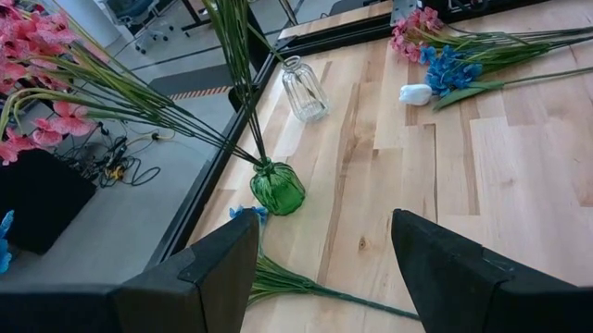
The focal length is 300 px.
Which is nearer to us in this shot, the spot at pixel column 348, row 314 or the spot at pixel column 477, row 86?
The spot at pixel column 348, row 314 is the nearer one.
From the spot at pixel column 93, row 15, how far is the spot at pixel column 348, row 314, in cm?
Estimated: 586.0 centimetres.
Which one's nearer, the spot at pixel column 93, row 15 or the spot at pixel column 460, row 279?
The spot at pixel column 460, row 279 is the nearer one.
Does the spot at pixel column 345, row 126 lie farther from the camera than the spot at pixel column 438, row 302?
Yep
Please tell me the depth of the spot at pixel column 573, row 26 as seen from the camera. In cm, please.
45.9 centimetres.
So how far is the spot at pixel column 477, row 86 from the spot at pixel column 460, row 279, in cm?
That's roughly 45.6 centimetres.
